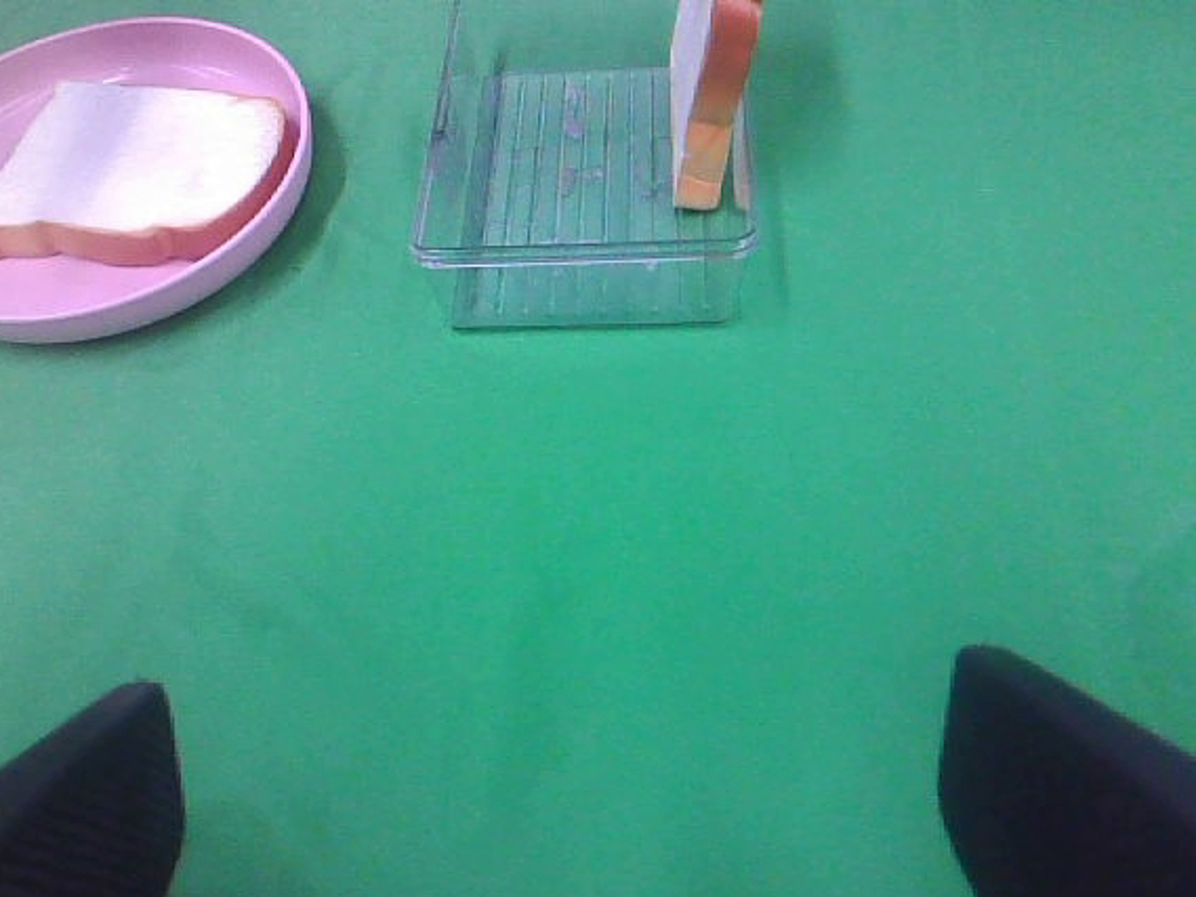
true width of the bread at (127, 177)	12.4 centimeters
